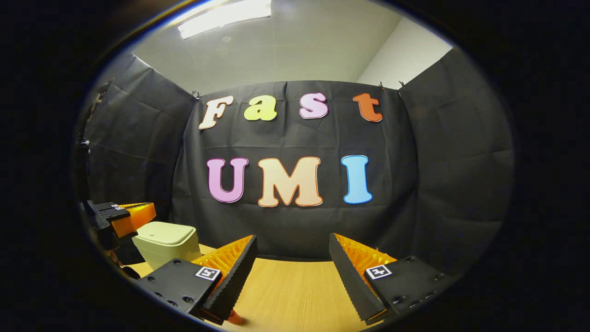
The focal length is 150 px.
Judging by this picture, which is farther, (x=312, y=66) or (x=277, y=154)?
(x=312, y=66)

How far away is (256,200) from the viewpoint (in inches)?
31.47

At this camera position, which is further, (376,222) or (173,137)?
(173,137)

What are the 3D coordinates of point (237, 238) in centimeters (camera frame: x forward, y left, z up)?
(79.0, 31.3, -38.3)

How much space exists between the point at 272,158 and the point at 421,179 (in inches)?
35.64

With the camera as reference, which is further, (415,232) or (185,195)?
(185,195)

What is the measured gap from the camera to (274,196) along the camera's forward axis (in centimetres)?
78.1

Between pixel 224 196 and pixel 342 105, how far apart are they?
3.254ft

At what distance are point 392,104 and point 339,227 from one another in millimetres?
1028

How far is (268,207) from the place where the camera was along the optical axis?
0.78 meters

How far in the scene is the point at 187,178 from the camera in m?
0.92

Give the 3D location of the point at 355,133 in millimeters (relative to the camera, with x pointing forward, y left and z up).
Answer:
(788, -377, 310)

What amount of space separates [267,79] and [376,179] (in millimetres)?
2116

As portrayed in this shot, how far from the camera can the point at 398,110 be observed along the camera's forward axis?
31.02 inches

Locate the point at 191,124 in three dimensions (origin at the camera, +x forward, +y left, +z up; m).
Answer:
(1.011, 0.843, 0.549)

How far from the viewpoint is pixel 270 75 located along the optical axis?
1683 mm

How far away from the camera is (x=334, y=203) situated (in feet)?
2.39

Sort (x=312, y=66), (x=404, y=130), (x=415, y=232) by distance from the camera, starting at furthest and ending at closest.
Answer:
(x=312, y=66) > (x=404, y=130) > (x=415, y=232)

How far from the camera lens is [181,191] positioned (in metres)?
0.91

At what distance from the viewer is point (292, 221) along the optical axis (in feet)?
2.45

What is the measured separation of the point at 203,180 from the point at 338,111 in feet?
3.31

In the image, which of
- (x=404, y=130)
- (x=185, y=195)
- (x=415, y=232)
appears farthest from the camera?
(x=185, y=195)

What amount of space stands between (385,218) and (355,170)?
34.6 cm
